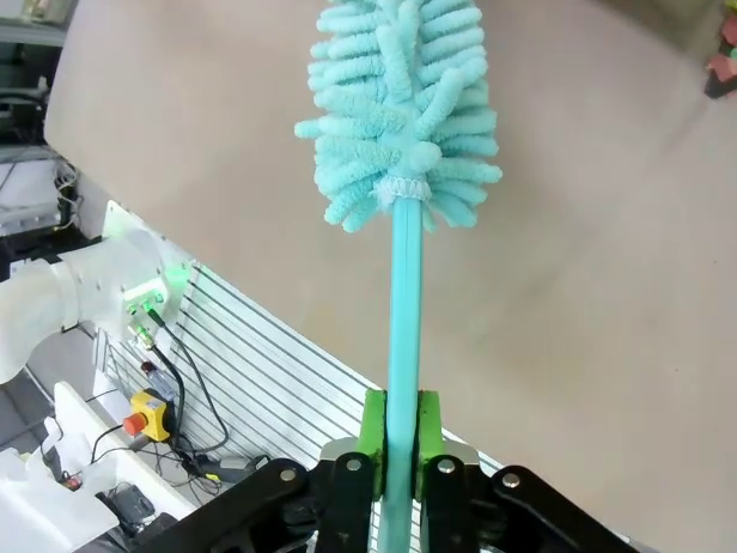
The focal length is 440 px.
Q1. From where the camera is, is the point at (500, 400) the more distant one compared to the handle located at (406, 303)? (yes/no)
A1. Yes

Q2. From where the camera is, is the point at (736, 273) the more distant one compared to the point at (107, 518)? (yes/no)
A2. No

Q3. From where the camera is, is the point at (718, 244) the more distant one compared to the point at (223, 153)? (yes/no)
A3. No

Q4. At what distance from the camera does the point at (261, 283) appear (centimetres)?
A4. 47.0 centimetres

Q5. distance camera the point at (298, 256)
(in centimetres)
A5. 44.0 centimetres

